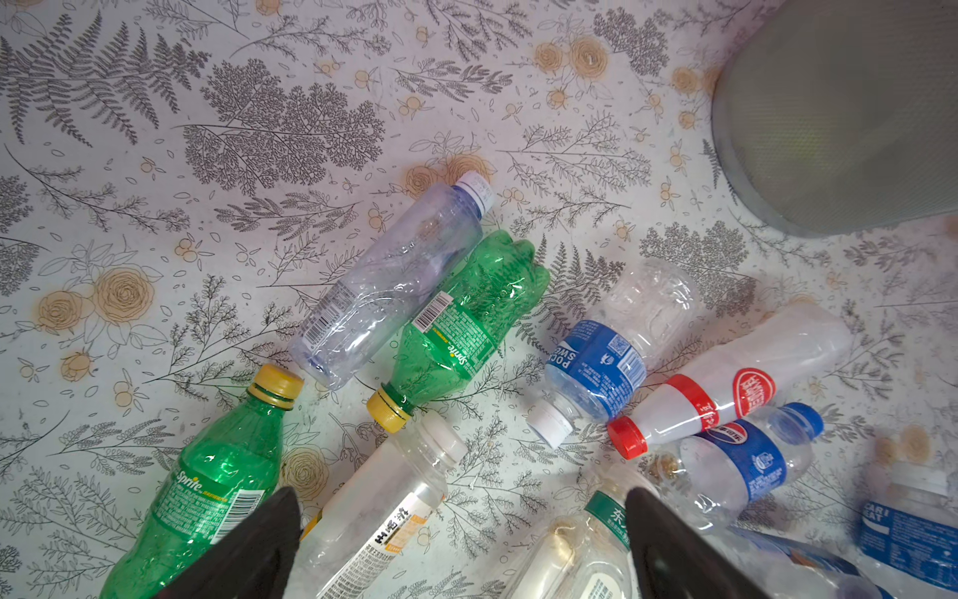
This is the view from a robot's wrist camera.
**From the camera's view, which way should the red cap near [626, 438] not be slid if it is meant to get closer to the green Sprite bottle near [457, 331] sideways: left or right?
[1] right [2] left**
[1]

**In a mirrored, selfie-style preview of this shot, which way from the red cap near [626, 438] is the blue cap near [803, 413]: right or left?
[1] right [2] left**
[2]

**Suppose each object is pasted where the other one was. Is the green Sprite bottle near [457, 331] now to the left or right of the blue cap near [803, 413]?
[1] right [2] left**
[1]

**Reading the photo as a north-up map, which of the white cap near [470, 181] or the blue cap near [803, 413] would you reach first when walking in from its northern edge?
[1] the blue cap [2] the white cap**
[2]

